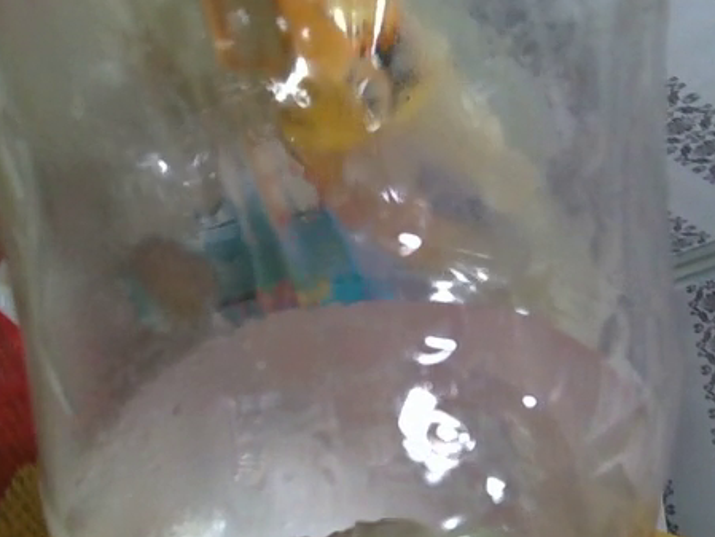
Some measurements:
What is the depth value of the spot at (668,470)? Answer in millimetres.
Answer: The spot at (668,470) sits 800 mm from the camera.
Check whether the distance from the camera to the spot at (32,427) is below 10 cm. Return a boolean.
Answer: false
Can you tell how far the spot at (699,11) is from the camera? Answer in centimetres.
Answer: The z-distance from the camera to the spot at (699,11) is 49 cm.
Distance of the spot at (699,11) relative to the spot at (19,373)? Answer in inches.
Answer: A straight line from the spot at (19,373) to the spot at (699,11) would be 21 in long.
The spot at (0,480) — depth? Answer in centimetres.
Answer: The spot at (0,480) sits 17 cm from the camera.
